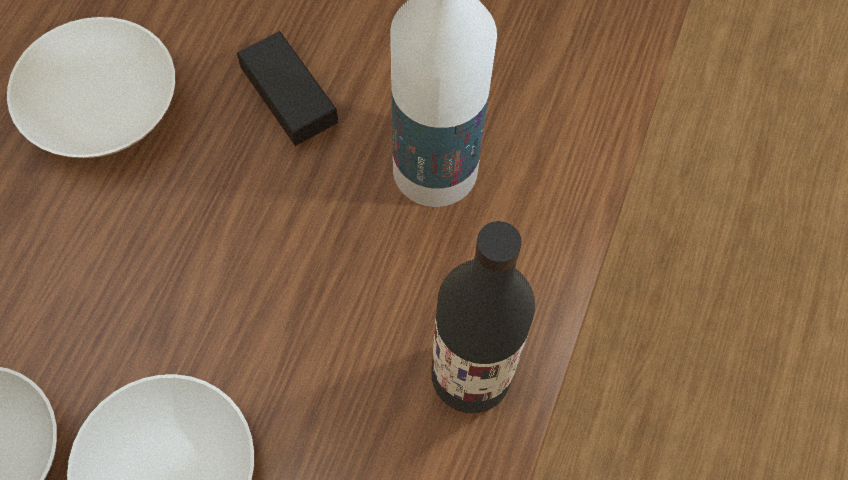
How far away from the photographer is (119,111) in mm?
1053

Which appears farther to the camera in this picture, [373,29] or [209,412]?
[373,29]

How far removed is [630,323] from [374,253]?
0.944m

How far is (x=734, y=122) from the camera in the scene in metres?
2.009

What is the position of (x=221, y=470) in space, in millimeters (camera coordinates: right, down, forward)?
(-181, 206, 896)

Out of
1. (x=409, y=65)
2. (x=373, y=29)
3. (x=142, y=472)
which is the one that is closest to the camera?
(x=409, y=65)

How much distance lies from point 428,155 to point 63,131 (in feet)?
1.302

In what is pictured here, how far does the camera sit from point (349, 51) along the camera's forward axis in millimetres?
1095

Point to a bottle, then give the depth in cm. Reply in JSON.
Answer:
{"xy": [482, 323], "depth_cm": 74.2}

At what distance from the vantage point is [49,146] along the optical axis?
3.294ft

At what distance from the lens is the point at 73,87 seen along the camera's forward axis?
41.89 inches

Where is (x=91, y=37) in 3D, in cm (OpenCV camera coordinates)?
(-35.4, -21.5, 106.5)

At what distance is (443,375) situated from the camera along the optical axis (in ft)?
2.845

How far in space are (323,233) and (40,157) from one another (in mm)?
307

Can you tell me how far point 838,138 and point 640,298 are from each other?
55.0cm

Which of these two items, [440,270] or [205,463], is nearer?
[205,463]

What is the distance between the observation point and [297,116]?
40.36 inches

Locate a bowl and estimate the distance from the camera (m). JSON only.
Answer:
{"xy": [91, 87], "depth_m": 1.065}

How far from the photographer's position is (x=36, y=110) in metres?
1.037
